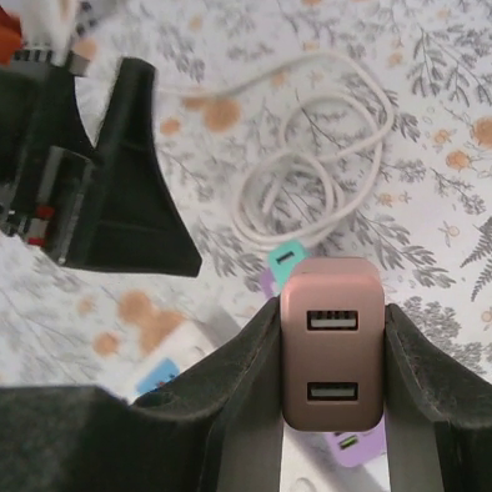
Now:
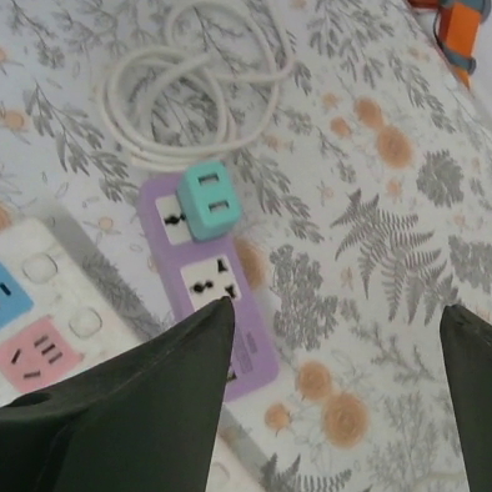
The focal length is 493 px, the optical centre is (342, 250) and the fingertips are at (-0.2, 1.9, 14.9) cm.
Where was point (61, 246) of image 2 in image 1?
[207, 338]
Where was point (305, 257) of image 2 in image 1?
[436, 306]
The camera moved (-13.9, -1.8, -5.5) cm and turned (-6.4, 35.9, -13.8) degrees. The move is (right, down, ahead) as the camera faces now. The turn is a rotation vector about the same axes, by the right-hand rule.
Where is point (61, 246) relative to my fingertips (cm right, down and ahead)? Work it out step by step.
Match in image 1: (207, 338)
Lens distortion: small
Without the rotation = (207, 338) rotated by (6.4, -35.9, 13.8) degrees = (-286, 208)
Disparity in x = -286 - 61 = -347 px
Pixels from centre = -286 - 342 = -628 px
Depth = (focal length · move right - pixels from centre · move ahead) / disparity = (493 · (-13.9) - (-628) · (-5.5)) / (-347) = (-6852.7 - 3454) / (-347) = -10306.7 / (-347) = 29.7 cm
Right of the camera ≈ -17.1 cm
Down from the camera ≈ -0.2 cm
From the fingertips = (right, down, depth) - fingertips = (-17.1, -0.2, 29.7) - (-0.2, 1.9, 14.9) = (-16.9, -2.1, 14.8) cm
Between the fingers? no
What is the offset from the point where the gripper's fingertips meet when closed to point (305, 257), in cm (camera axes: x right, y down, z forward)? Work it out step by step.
Match in image 1: (436, 306)
Lens distortion: small
Without the rotation = (436, 306) rotated by (6.4, -35.9, 13.8) degrees = (103, 234)
Disparity in x = 103 - 305 = -202 px
Pixels from centre = 103 - 342 = -239 px
Depth = (focal length · move right - pixels from centre · move ahead) / disparity = (493 · (-13.9) - (-239) · (-5.5)) / (-202) = (-6852.7 - 1314.5) / (-202) = -8167.2 / (-202) = 40.4 cm
Right of the camera = (x - centre x) · depth / focal length = (305 - 342) · 40.4 / 493 = -3.0 cm
Down from the camera = (y - centre y) · depth / focal length = (257 - 250) · 40.4 / 493 = 0.6 cm
From the fingertips = (right, down, depth) - fingertips = (-3.0, 0.6, 40.4) - (-0.2, 1.9, 14.9) = (-2.8, -1.3, 25.5) cm
Between the fingers? no
